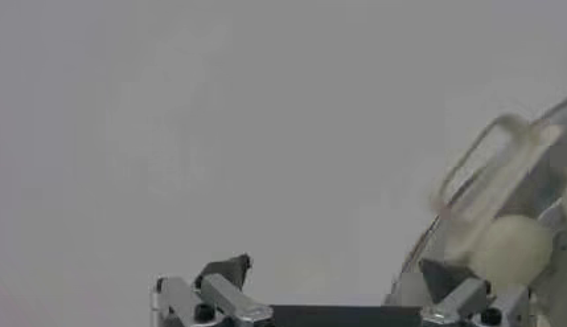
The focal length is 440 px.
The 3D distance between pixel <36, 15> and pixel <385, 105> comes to 533 millimeters.
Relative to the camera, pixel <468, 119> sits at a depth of 629 millimeters.
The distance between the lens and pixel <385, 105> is 643 millimeters.
